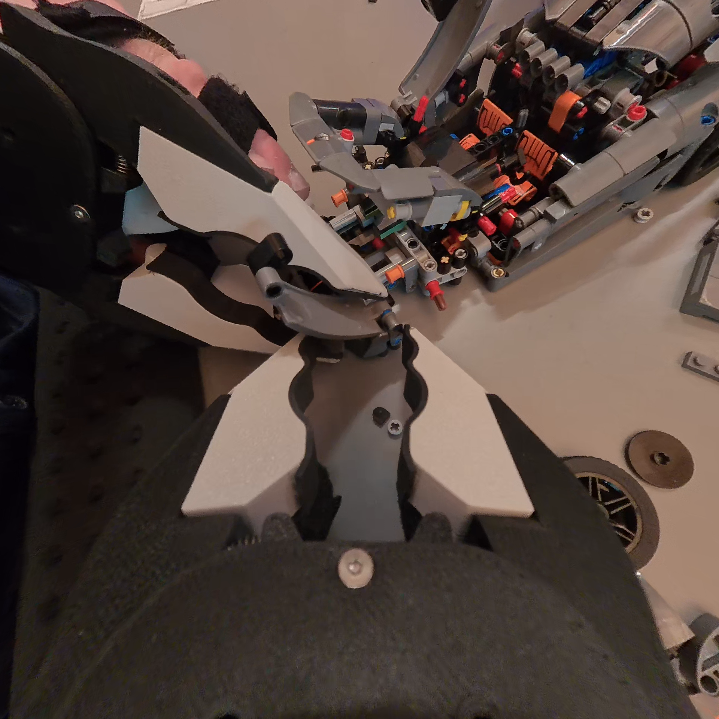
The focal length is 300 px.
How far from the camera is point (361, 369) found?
0.170 metres

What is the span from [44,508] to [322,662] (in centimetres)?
19.4

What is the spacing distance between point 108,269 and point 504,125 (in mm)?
200

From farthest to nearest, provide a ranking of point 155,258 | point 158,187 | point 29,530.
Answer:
point 29,530 → point 155,258 → point 158,187

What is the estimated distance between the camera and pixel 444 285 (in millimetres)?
178

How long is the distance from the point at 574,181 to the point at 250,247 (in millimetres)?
152

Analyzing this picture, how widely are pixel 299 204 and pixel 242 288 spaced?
63 mm

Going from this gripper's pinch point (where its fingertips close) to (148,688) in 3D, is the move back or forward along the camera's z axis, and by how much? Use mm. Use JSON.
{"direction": "back", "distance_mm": 115}

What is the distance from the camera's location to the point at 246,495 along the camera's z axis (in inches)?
2.53

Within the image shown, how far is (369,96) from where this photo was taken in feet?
0.787

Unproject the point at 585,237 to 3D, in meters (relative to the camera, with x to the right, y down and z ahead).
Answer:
(0.124, -0.067, 0.166)

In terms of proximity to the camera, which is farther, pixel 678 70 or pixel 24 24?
pixel 678 70

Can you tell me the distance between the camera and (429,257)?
0.489ft

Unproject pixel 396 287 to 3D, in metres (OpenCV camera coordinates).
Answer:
(0.022, -0.043, 0.181)

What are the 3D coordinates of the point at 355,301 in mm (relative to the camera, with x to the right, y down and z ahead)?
(-2, -25, 131)

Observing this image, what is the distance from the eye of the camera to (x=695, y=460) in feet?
0.428

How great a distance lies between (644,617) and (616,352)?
0.456 ft

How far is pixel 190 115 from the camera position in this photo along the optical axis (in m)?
0.091

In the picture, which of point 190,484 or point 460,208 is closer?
point 190,484

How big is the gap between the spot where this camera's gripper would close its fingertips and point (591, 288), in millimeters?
127

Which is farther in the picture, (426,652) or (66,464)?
(66,464)

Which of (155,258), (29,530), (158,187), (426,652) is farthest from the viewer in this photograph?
(29,530)

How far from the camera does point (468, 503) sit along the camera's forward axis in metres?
0.063

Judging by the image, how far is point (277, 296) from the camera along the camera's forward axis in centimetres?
10.3

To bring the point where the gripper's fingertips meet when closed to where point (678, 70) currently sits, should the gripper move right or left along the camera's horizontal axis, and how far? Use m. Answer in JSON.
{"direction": "right", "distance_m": 0.141}

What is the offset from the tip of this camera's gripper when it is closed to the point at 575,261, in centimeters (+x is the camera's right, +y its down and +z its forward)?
(12.0, -4.0, 1.6)

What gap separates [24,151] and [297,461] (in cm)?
12.6
